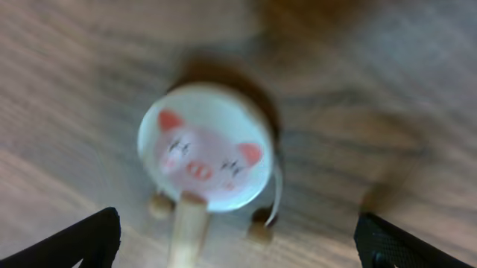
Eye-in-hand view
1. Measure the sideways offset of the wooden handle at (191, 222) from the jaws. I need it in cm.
2.1 centimeters to the left
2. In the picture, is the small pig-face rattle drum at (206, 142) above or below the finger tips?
above
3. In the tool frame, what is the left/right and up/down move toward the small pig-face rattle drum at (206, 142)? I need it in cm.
1.1 centimeters to the left, 3.2 centimeters up
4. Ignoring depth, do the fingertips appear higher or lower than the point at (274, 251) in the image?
higher
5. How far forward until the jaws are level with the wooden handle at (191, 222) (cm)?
0.7 centimeters
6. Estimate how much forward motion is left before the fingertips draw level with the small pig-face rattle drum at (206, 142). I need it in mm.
5 millimeters
